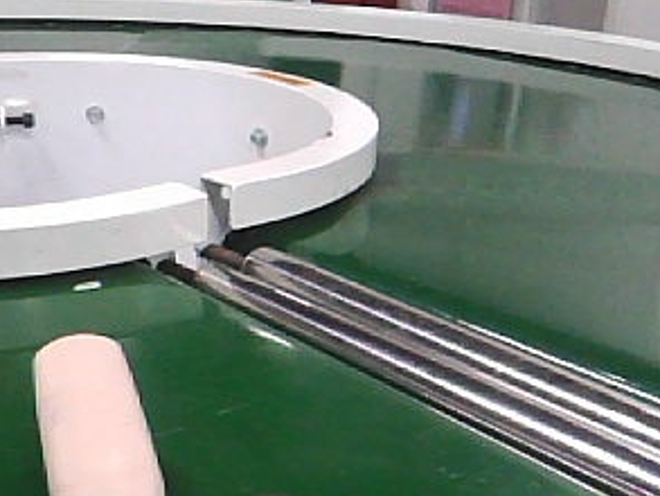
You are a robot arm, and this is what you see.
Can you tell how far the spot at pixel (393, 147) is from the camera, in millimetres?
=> Maybe 1044 mm.
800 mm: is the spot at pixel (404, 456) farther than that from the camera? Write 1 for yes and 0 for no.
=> 0
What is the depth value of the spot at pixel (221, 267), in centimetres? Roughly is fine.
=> About 71 cm from the camera.
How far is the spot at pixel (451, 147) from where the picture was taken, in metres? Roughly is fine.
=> About 1.04 m.
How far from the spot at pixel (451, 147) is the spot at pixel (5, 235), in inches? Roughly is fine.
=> Roughly 20 in in a straight line.
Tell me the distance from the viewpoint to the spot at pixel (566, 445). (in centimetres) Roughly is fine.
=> The spot at pixel (566, 445) sits about 52 cm away.
